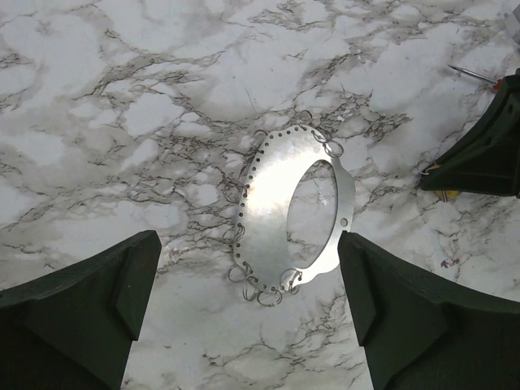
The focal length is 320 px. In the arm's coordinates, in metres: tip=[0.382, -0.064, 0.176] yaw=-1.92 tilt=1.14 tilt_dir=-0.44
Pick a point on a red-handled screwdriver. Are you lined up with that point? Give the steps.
Red-handled screwdriver: pixel (484, 79)
Going straight down, the gripper lands at: (222, 260)
Offset right in the image ≈ 0.324 m
Offset up in the image ≈ 0.227 m
Image right, in the arm's axes = (cos(yaw), sin(yaw)) = (cos(-1.92), sin(-1.92)) = (-0.342, -0.940)
Image up, in the arm's axes = (-sin(yaw), cos(yaw)) = (0.940, -0.342)
Move = offset right × image right + offset up × image up = 0.324 × (-0.342, -0.940) + 0.227 × (0.940, -0.342) = (0.103, -0.382) m
New position = tip + move = (0.382, -0.064) + (0.103, -0.382) = (0.485, -0.446) m
Distance to move = √(0.103² + (-0.382)²) = 0.396 m
Lined up (within 0.02 m)? 0.396 ≥ 0.02, so no
